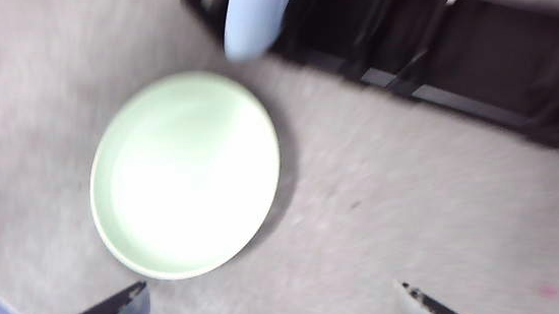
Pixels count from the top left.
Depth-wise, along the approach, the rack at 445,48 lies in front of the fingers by 11.9 inches.
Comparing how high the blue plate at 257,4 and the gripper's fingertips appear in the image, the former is higher.
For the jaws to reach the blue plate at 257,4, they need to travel 0.6 inches to the left, 3.4 inches up and 8.7 inches forward.
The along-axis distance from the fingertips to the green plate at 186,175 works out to 12.8 inches.
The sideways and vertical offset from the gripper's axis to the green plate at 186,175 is 3.7 inches to the left and 2.6 inches down.
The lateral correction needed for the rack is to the right.
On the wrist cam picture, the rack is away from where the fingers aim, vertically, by 2.2 inches up.
